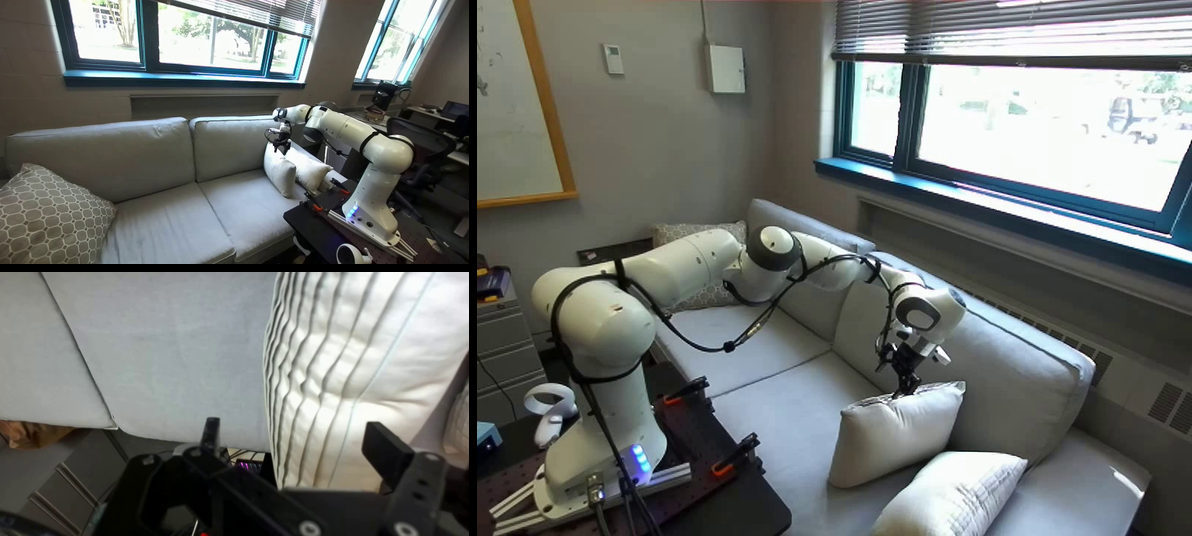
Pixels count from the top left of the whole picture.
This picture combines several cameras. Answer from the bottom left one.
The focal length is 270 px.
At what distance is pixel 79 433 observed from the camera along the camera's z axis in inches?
60.31

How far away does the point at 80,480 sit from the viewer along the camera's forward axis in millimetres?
1476

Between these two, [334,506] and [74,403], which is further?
[74,403]

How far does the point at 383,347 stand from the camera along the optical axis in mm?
166

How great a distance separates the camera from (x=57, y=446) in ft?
4.777

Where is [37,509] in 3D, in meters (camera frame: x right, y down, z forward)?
(-0.958, 0.504, 1.294)

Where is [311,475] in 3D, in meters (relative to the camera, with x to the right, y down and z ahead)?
(0.063, 0.061, 0.228)

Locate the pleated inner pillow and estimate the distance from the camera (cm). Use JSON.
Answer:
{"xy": [326, 374], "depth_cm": 19.1}

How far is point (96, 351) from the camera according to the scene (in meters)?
0.568

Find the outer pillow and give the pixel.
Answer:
(460, 421)

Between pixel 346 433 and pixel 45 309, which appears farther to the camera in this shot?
pixel 45 309

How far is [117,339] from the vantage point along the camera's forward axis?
532 millimetres

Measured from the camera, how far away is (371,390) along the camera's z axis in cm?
18.3

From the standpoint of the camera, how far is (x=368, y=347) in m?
0.170

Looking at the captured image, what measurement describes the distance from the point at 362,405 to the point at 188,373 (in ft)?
1.316

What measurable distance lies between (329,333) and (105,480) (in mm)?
1748

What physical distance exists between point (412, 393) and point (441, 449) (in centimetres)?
37.1

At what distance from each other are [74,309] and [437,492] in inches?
23.82

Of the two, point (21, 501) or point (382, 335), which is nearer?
point (382, 335)
